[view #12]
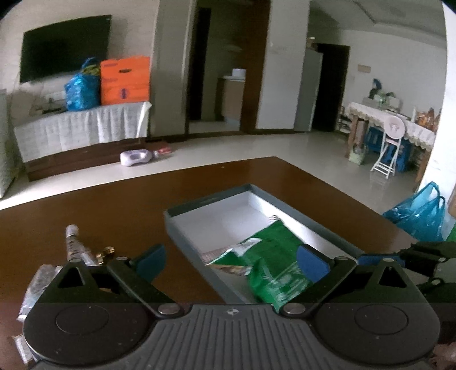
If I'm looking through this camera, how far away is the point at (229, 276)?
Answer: 0.8 feet
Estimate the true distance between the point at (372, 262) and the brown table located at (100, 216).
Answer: 1.4 feet
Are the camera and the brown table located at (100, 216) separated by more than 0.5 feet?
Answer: Yes
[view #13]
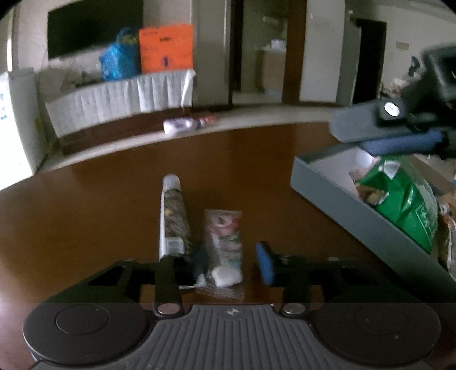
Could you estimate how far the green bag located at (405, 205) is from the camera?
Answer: 0.5 feet
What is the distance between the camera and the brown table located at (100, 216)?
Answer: 0.7 feet
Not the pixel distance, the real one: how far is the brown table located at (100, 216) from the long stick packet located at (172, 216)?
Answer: 0.3 feet
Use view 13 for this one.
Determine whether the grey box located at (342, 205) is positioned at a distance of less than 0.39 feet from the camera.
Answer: No
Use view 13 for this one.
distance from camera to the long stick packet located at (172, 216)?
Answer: 0.6 feet
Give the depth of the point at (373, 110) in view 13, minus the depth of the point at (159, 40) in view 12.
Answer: -5.0 feet
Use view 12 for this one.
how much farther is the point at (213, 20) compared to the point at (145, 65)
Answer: 4.4 feet
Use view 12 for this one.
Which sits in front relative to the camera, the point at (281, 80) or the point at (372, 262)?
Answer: The point at (372, 262)
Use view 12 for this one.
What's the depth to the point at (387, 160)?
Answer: 8.0 feet
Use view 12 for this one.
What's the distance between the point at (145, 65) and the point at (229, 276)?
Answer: 5.6 feet
